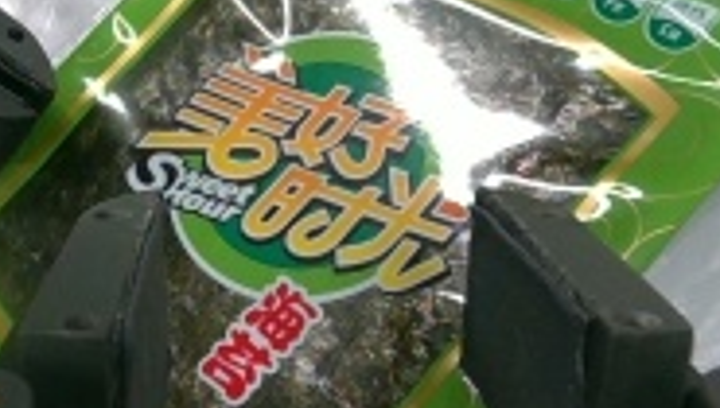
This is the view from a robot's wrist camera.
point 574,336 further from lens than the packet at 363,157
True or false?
false
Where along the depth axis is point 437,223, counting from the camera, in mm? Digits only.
134
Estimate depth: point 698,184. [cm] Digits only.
12.7
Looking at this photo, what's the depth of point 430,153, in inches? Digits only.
5.5
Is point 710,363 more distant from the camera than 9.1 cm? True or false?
true
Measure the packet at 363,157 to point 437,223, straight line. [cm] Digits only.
1.8
